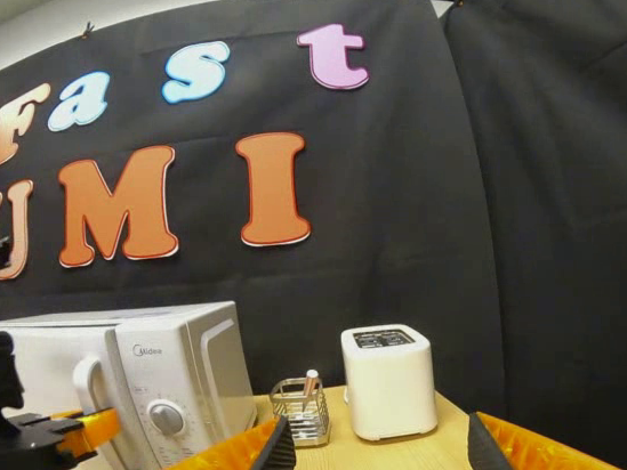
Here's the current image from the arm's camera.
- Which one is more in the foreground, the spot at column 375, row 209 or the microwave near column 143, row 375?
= microwave near column 143, row 375
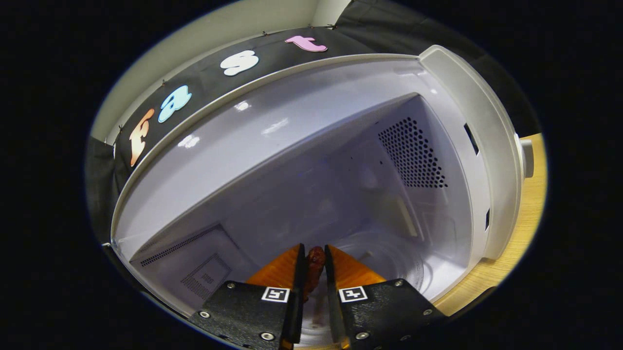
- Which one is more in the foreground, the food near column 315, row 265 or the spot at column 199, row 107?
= food near column 315, row 265
